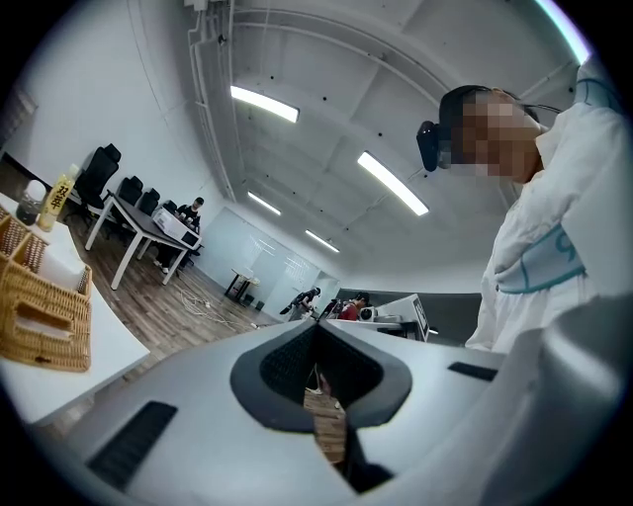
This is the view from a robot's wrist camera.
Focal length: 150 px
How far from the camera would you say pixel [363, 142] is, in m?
approx. 2.145 m
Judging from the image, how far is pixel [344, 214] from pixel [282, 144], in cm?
approx. 247.2 cm
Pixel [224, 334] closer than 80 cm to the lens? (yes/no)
no
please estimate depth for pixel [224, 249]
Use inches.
approx. 176.5 in
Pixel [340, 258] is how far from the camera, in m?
approx. 5.781 m
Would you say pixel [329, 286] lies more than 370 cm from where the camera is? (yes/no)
yes
